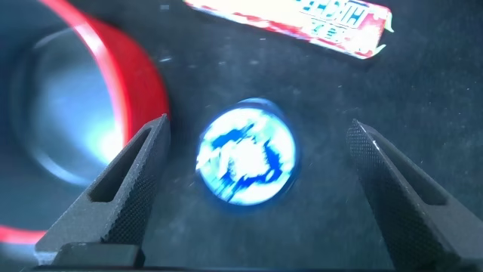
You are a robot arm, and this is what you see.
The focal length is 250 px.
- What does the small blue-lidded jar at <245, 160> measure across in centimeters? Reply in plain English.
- Somewhere near 4.2 cm.
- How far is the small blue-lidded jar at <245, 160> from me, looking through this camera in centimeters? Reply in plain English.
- The depth is 10.2 cm.
